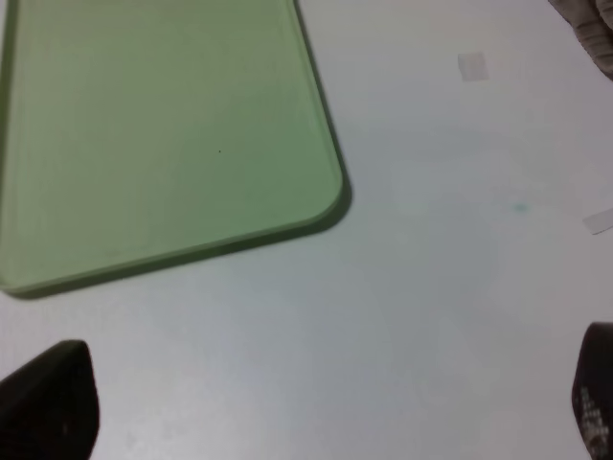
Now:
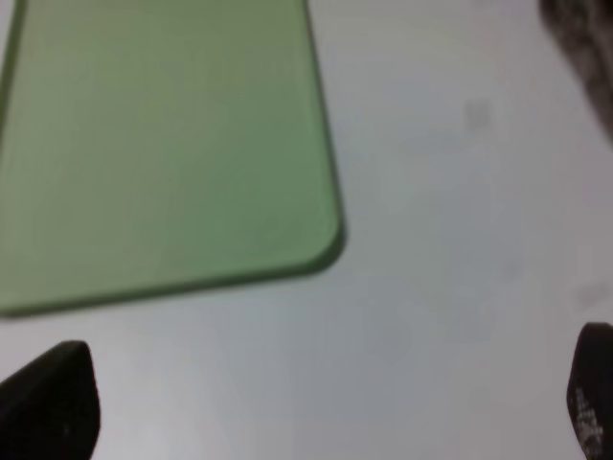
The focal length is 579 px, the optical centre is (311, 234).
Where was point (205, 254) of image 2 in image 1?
[214, 221]
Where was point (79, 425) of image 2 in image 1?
on the gripper
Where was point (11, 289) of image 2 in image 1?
[29, 269]
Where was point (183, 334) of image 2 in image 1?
[198, 299]
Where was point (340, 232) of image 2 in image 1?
[345, 190]
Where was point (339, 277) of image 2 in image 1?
[346, 233]
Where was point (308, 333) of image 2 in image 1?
[320, 288]
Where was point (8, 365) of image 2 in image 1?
[31, 340]
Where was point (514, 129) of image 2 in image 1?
[511, 78]
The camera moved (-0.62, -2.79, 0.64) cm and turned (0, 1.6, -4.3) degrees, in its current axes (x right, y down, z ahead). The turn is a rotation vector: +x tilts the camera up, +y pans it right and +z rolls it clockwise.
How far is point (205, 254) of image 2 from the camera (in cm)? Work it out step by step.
In image 1: (214, 221)
Lens distortion: small
Corrected for the turn = (214, 221) rotated by (0, -1.6, 4.3) degrees = (199, 213)
Disparity in y = 213 − 254 = -41 px
Pixels from centre = 213 − 234 = -21 px
Depth = (focal length × move down − pixels from centre × move ahead) ÷ disparity = (579 × (-2.79) − (-21) × 0.64) ÷ (-41) = (-1615.41 − (-13.44)) ÷ (-41) = -1601.97 ÷ (-41) = 39.1 cm
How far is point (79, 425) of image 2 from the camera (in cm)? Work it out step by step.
In image 1: it moves with the camera, so can't triangulate
Estimated depth ≈ 11.5 cm
